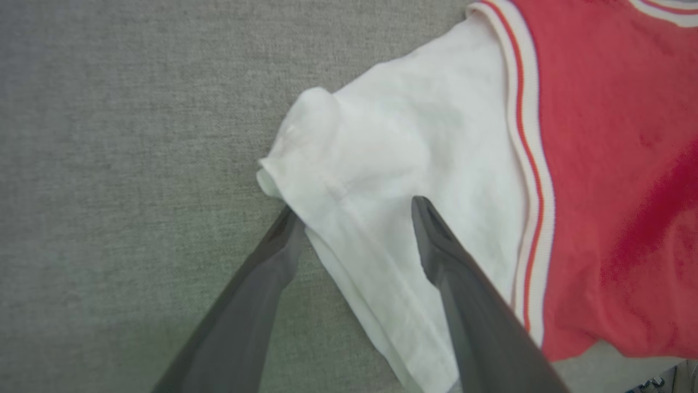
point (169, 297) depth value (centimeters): 9.2
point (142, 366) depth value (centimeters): 9.1
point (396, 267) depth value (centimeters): 11.0
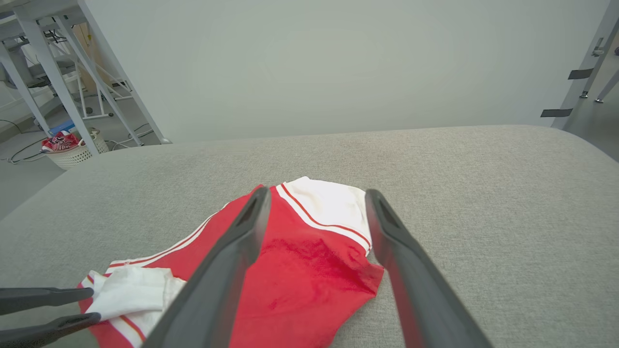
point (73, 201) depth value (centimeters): 40.5
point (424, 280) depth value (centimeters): 6.5
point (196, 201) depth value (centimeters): 34.3
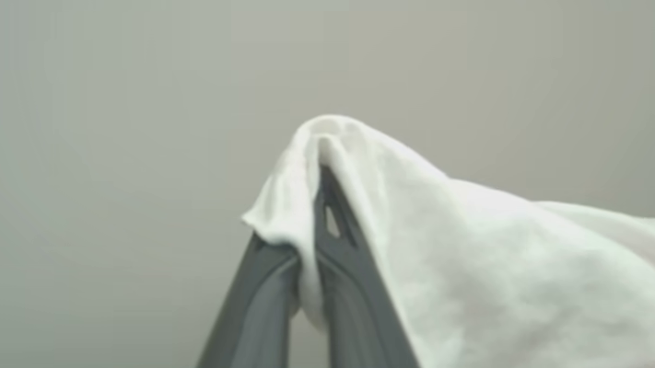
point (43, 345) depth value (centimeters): 49.1
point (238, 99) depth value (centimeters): 43.0
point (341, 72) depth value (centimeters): 44.4
